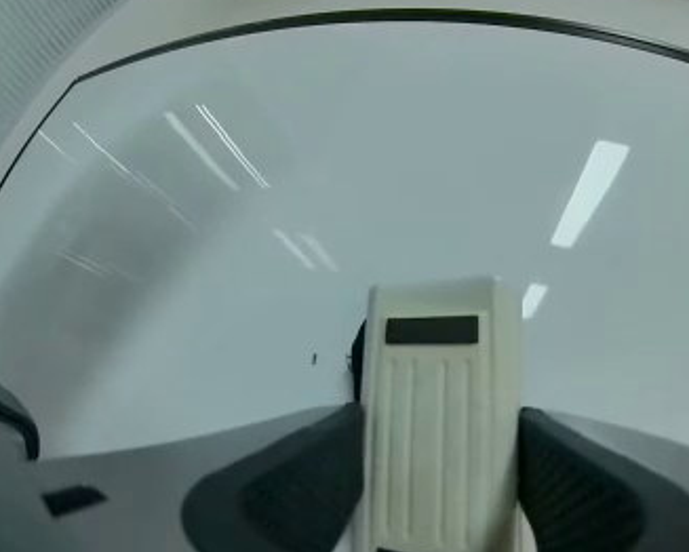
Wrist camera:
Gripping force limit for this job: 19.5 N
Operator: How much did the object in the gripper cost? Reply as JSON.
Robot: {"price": null, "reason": "can't tell from the photo"}
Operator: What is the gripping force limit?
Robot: 19.5 N
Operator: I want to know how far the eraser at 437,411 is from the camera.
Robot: 3.7 inches.
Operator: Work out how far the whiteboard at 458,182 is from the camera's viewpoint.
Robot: 5.3 inches.
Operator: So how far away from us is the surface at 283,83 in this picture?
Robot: 8.4 inches.
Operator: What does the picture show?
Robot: A gripper is holding a pale, ridged object in front of a shiny white surface with light reflections.
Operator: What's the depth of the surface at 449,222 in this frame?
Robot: 5.1 inches.
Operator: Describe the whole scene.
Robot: A gripper with dark, ridged fingers holds a pale, grooved object with a dark rectangle near its top. Behind it is a large, glossy white surface with a dark edge, reflecting bright strips of light. There is a small dark mark on the surface to the left of the held object.
